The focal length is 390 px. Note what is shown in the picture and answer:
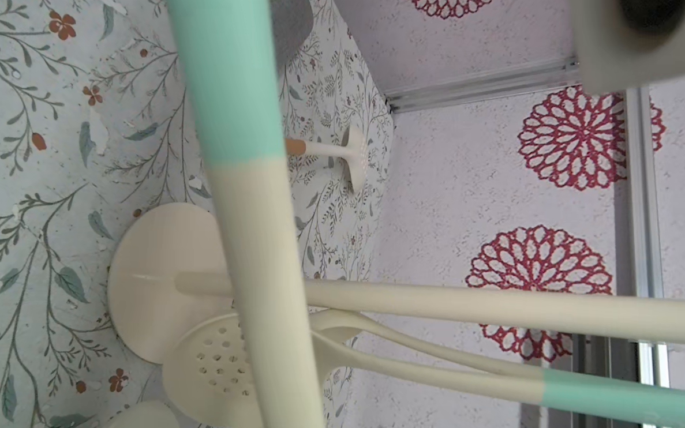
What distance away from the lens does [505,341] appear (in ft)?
2.079

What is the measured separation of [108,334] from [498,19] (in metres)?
0.741

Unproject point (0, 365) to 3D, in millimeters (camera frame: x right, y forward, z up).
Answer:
(-225, 235, -93)

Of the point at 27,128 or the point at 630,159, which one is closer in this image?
the point at 27,128

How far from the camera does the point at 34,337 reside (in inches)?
9.95

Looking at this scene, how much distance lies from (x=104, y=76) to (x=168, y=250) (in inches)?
5.68

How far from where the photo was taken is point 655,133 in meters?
0.667

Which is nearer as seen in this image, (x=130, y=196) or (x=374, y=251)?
(x=130, y=196)

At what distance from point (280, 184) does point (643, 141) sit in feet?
2.488

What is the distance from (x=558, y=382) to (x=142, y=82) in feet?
1.189

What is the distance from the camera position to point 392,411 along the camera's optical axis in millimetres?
662

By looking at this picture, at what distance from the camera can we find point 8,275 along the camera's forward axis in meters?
0.242

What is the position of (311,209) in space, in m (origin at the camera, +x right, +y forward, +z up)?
(-0.048, 0.564, 0.005)

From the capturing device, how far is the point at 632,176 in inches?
24.49

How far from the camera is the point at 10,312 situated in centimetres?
24.2

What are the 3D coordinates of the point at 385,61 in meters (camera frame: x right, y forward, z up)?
(0.086, 0.843, 0.298)

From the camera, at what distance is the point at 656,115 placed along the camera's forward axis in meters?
0.677

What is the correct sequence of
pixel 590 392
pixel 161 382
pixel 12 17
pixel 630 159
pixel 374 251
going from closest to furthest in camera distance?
1. pixel 590 392
2. pixel 12 17
3. pixel 161 382
4. pixel 630 159
5. pixel 374 251

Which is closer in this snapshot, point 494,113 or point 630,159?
point 630,159

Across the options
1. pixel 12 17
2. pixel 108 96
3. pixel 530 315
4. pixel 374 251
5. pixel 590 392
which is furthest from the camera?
pixel 374 251

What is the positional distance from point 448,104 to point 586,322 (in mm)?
733

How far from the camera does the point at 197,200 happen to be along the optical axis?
1.260 ft

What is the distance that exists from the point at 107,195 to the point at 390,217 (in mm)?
590
